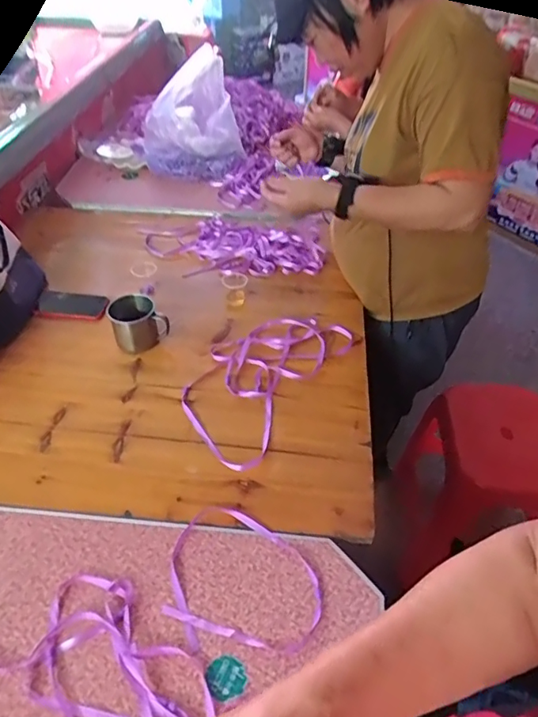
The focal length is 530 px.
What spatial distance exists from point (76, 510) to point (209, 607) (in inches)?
9.32

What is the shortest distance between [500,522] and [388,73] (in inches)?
36.23

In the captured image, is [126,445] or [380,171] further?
[380,171]

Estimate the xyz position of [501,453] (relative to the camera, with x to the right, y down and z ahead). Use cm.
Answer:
(51.6, 21.0, 117.0)

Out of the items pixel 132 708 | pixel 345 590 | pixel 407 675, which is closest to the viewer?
pixel 407 675

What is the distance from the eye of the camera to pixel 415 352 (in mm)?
1097

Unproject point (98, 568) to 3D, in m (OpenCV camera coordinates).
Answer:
(-0.218, 0.269, 0.674)

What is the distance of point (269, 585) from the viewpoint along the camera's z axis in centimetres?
66.2

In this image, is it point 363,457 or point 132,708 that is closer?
point 132,708

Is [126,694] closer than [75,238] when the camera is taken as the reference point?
Yes

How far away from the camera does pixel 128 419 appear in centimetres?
85.1

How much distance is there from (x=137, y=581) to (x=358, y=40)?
0.974m

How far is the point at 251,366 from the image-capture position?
937mm

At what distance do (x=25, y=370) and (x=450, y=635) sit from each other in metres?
0.834

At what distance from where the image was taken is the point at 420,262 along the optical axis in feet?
3.113

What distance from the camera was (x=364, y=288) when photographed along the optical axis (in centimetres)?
107.4

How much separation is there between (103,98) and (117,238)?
70.8 cm

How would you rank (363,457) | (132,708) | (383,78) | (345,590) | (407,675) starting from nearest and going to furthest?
(407,675), (132,708), (345,590), (363,457), (383,78)

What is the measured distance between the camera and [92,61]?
2079 mm

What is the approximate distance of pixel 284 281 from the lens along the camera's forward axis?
3.822ft

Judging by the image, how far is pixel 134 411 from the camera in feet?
2.835

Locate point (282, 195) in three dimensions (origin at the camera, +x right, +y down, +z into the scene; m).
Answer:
(0.023, -0.285, 0.918)

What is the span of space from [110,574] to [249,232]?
0.805m
